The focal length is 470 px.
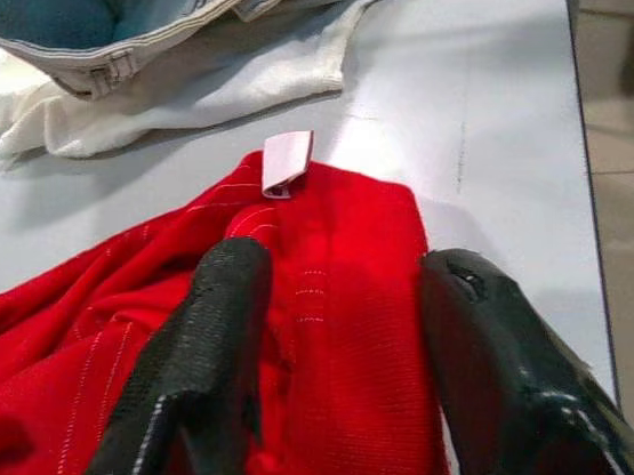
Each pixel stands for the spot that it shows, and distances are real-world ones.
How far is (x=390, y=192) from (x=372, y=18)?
0.526ft

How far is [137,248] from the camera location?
173 mm

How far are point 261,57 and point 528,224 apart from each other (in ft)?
0.548

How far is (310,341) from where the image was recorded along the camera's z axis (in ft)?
0.331

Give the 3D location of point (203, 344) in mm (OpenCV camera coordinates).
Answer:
(-16, 15, 64)

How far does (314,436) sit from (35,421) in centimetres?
8.6

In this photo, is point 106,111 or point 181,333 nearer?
point 181,333

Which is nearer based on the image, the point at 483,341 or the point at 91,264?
the point at 483,341

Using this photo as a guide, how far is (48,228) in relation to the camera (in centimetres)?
25.5

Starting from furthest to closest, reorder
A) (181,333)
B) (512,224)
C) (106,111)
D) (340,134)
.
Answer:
(106,111) → (340,134) → (512,224) → (181,333)

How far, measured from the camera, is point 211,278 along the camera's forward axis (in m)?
0.079

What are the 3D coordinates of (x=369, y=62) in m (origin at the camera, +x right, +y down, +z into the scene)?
(0.027, -0.091, 0.237)

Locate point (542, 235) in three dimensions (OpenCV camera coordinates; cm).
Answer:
(7.3, 0.0, 14.9)

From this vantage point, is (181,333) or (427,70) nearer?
(181,333)

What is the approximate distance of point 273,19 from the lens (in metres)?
0.259

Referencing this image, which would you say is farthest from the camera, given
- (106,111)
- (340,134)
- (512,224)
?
(106,111)

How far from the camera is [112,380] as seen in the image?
5.00 inches

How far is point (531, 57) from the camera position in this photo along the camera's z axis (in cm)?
19.9

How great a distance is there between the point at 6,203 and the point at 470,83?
0.289 metres

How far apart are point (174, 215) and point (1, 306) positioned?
76 mm

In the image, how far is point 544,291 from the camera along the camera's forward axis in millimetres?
138

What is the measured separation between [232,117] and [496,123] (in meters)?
0.133

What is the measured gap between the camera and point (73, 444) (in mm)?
120
